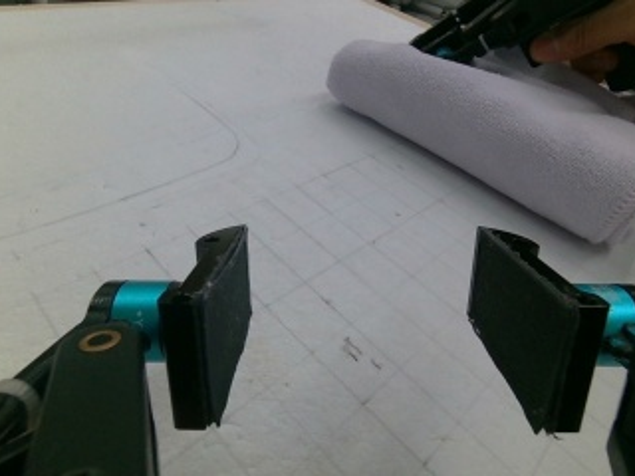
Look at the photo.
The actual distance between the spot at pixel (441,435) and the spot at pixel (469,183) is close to 6 inches.
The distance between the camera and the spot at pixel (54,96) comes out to 9 inches.
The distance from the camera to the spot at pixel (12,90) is 9 inches.
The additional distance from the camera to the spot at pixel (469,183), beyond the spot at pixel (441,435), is 4 inches.
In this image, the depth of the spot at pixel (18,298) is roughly 5 inches.
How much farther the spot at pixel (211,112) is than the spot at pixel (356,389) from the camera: 4 inches.
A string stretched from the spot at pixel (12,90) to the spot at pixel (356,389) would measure 9 inches.
